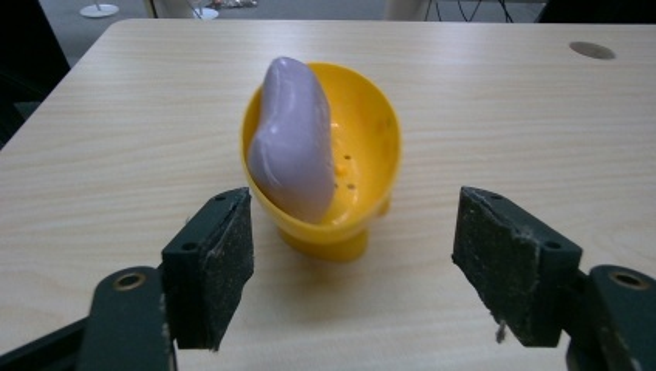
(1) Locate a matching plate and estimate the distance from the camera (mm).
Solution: No matching plate in view
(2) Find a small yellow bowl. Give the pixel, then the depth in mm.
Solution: (x=364, y=146), 189 mm
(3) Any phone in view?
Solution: No
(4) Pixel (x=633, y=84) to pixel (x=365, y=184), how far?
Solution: 352 mm
